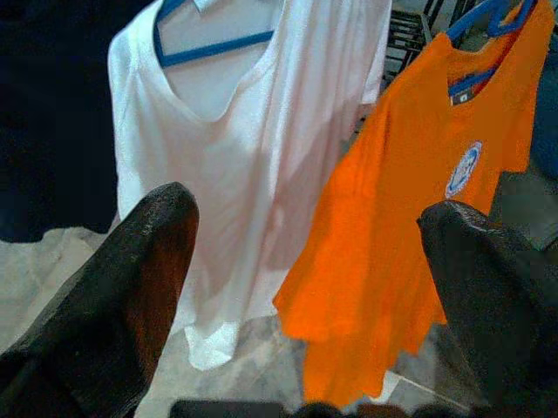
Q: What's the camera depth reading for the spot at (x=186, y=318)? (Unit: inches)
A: about 18.7 inches
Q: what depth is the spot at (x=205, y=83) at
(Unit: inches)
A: about 13.7 inches
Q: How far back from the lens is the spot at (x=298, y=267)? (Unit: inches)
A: about 12.7 inches
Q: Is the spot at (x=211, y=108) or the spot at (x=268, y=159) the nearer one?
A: the spot at (x=211, y=108)
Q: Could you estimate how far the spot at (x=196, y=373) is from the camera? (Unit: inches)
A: about 30.5 inches
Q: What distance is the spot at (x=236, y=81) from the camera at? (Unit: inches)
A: about 14.6 inches
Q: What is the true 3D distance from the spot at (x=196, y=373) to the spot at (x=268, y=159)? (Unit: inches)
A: about 22.2 inches
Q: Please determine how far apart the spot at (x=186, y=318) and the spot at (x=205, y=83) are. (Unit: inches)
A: about 12.0 inches
